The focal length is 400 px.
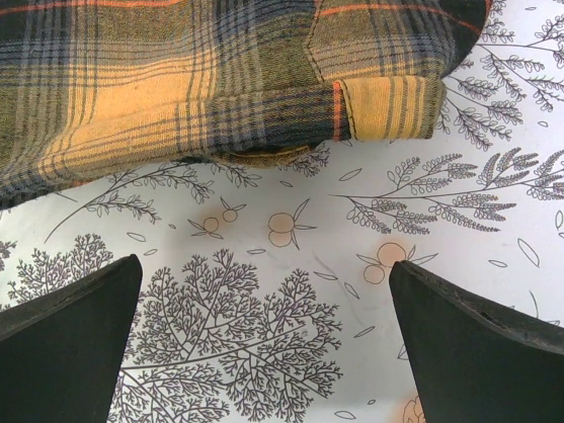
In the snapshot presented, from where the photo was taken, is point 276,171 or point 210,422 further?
point 276,171

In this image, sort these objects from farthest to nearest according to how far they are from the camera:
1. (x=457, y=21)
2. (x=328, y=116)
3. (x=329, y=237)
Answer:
(x=329, y=237) → (x=457, y=21) → (x=328, y=116)

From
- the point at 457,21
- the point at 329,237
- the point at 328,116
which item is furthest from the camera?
the point at 329,237

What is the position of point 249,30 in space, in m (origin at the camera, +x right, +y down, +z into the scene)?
(-0.011, -0.062, 0.136)

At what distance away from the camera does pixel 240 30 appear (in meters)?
0.14

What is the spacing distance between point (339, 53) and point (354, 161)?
0.06 m

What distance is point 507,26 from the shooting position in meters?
0.19

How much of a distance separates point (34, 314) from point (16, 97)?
0.09 metres

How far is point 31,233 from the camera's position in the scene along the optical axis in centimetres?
17.3

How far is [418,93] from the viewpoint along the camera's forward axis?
0.381 ft

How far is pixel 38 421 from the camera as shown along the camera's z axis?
0.08 m

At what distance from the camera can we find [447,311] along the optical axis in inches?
4.11

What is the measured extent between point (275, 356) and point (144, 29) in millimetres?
135

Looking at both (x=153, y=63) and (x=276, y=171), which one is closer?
(x=153, y=63)

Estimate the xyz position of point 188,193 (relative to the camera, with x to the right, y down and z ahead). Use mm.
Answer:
(-41, -8, 176)

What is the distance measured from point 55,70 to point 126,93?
2.9 centimetres

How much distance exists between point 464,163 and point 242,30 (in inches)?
4.30

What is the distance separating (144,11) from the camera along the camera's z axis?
5.83 inches

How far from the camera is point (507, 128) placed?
0.18 meters

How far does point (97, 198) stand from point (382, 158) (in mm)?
129

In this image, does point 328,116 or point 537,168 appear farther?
point 537,168

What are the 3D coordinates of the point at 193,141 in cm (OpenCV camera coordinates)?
(-2.6, -2.1, 11.8)

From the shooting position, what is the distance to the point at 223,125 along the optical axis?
119mm
